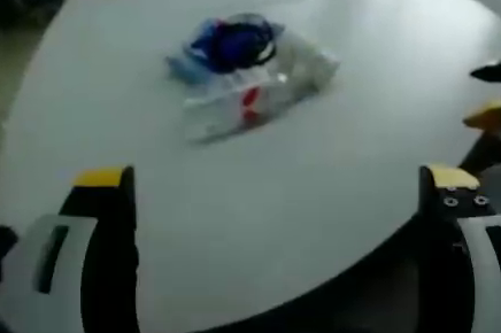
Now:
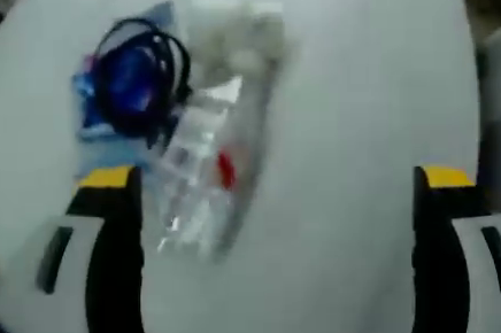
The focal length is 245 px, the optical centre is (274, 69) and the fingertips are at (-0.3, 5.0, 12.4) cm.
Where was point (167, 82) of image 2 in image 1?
[254, 55]
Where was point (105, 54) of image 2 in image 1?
[231, 24]
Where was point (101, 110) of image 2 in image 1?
[209, 45]
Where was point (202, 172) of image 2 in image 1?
[233, 96]
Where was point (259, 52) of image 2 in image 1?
[308, 71]
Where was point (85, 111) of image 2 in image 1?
[198, 40]
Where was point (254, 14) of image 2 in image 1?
[320, 52]
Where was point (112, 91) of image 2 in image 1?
[222, 41]
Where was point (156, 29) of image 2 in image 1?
[270, 31]
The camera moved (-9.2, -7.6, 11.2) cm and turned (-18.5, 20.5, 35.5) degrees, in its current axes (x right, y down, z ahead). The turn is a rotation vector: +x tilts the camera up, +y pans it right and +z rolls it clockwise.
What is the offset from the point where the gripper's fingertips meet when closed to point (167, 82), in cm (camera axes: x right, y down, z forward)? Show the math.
Same point in image 1: (254, 55)
Lens distortion: small
Corrected for the turn = (254, 55) rotated by (18.5, -20.5, -35.5) degrees = (127, 17)
Disparity in y = 17 - 82 = -65 px
Pixels from centre = 17 - 69 = -52 px
Depth = (focal length · move down - pixels from centre · move ahead) / disparity = (245 · (-7.6) - (-52) · 11.2) / (-65) = (-1862 - (-582.4)) / (-65) = -1279.6 / (-65) = 19.7 cm
Right of the camera ≈ -9.3 cm
Down from the camera ≈ 1.1 cm
From the fingertips = (right, down, depth) - fingertips = (-9.3, 1.1, 19.7) - (-0.3, 5.0, 12.4) = (-9.0, -3.9, 7.3) cm
Between the fingers? no
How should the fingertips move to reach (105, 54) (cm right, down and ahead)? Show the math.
Same point in image 1: (231, 24)
Lens distortion: noticeable, but triangulation still works here
Corrected for the turn = (231, 24) rotated by (18.5, -20.5, -35.5) degrees = (71, 0)
Disparity in y = 0 - 54 = -54 px
Pixels from centre = 0 - 69 = -69 px
Depth = (focal length · move down - pixels from centre · move ahead) / disparity = (245 · (-7.6) - (-69) · 11.2) / (-54) = (-1862 - (-772.8)) / (-54) = -1089.2 / (-54) = 20.2 cm
Right of the camera ≈ -17.0 cm
Down from the camera ≈ -1.5 cm
From the fingertips = (right, down, depth) - fingertips = (-17.0, -1.5, 20.2) - (-0.3, 5.0, 12.4) = (-16.7, -6.5, 7.8) cm
Between the fingers? no
